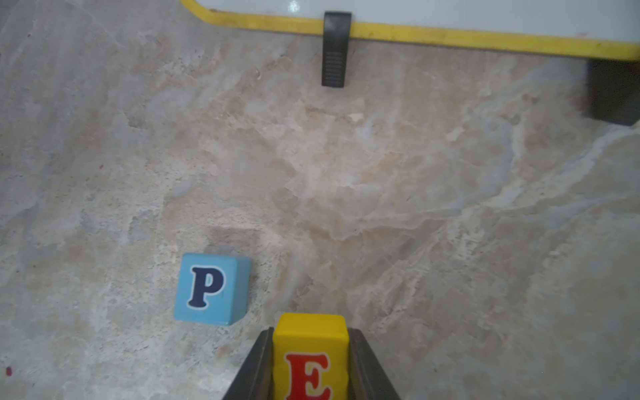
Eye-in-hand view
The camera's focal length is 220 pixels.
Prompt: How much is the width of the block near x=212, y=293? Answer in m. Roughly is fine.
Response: I'd put it at 0.03 meters.

